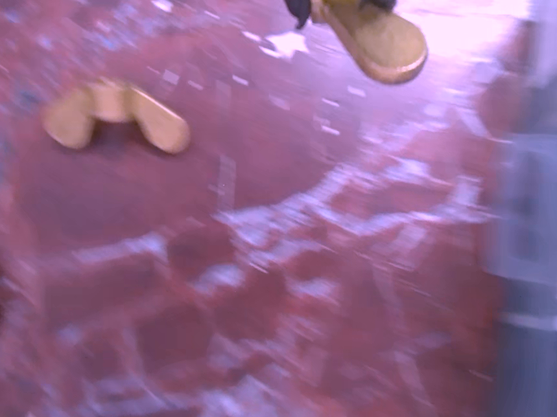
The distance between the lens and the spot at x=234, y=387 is 165 millimeters.
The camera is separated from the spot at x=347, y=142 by 177 millimeters.
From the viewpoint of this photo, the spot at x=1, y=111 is 191 millimeters away.
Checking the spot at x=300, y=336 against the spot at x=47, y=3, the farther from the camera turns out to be the spot at x=47, y=3.
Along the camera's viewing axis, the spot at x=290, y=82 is 183 millimeters out.
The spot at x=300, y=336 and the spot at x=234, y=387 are 30 millimeters apart.
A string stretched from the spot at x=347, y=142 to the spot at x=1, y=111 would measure 133 millimeters.
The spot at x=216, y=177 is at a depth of 179 millimeters.
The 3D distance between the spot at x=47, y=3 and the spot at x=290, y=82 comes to 99 millimeters.
